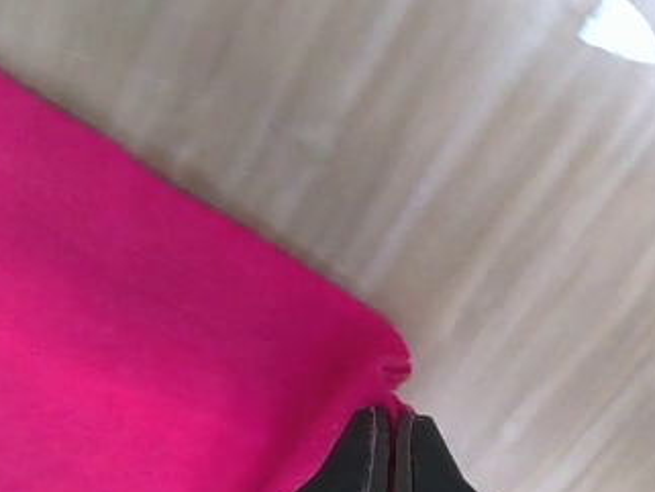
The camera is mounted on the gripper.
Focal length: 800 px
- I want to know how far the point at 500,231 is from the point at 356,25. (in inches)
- ~1.9 inches
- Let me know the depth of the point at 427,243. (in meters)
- ~0.159 meters
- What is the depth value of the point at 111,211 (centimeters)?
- ~16.2 centimeters
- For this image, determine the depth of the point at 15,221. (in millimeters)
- ~164 millimeters
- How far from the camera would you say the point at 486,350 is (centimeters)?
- ~16.7 centimeters
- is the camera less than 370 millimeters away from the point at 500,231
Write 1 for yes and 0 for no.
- 1
